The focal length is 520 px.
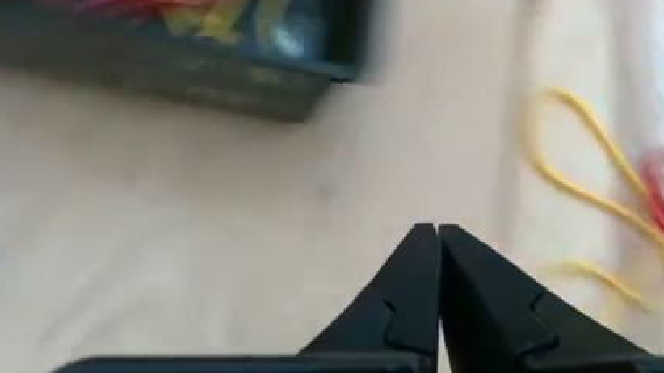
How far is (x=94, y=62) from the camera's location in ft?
0.548

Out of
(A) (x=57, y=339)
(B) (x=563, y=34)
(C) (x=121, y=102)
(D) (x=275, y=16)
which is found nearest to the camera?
(A) (x=57, y=339)

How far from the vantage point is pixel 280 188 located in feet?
0.595

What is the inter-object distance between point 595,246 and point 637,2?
14.3 cm

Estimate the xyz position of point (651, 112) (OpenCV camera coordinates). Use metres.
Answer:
(0.145, -0.033, 0.221)

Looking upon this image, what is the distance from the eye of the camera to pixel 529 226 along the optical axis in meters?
0.190

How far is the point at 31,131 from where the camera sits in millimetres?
176

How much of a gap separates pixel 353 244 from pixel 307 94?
52 millimetres

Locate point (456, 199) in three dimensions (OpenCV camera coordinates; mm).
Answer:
(46, 5, 190)

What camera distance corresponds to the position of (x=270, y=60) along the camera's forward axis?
14.3cm

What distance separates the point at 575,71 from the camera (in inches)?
8.79

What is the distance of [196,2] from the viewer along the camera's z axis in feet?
0.653

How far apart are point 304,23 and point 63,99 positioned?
8.9 cm

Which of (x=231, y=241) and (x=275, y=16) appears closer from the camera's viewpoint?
(x=231, y=241)

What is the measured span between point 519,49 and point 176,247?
163 mm

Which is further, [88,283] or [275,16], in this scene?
[275,16]

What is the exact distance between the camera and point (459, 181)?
193mm
